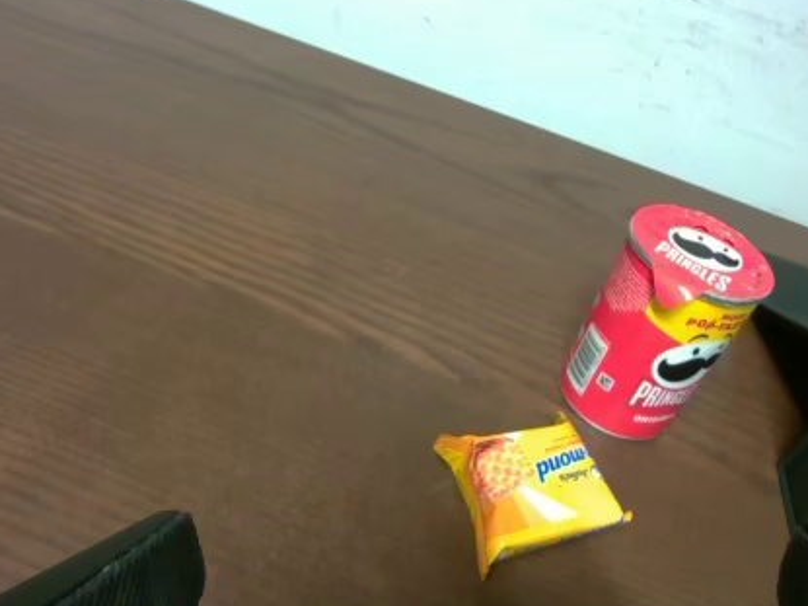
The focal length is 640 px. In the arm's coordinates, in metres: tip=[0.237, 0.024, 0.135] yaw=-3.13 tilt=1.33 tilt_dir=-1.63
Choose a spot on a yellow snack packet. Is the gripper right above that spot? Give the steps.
Yellow snack packet: at (542, 499)
Spot straight below the gripper: below the image
Offset right in the image ≈ 0.058 m
Offset up in the image ≈ 0.098 m
Image right, in the arm's axes = (cos(yaw), sin(yaw)) = (cos(-3.13), sin(-3.13)) = (-1.000, -0.012)
Image up, in the arm's axes = (-sin(yaw), cos(yaw)) = (0.012, -1.000)
Move = offset right * image right + offset up * image up = 0.058 * (-1.000, -0.012) + 0.098 * (0.012, -1.000) = (-0.057, -0.099) m
Goal = tip + move = (0.237, 0.024) + (-0.057, -0.099) = (0.180, -0.075) m
Length of the move = sqrt((-0.057)^2 + (-0.099)^2) = 0.114 m
Lined up (within 0.02 m)? 0.114 >= 0.02, so no
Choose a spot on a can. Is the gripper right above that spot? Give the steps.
Can: at (688, 283)
Spot straight below the gripper: below the image
Offset right in the image ≈ 0.103 m
Offset up in the image ≈ 0.167 m
Image right, in the arm's axes = (cos(yaw), sin(yaw)) = (cos(-3.13), sin(-3.13)) = (-1.000, -0.012)
Image up, in the arm's axes = (-sin(yaw), cos(yaw)) = (0.012, -1.000)
Move = offset right * image right + offset up * image up = 0.103 * (-1.000, -0.012) + 0.167 * (0.012, -1.000) = (-0.101, -0.168) m
Goal = tip + move = (0.237, 0.024) + (-0.101, -0.168) = (0.136, -0.144) m
Length of the move = sqrt((-0.101)^2 + (-0.168)^2) = 0.196 m
Lined up (within 0.02 m)? 0.196 >= 0.02, so no
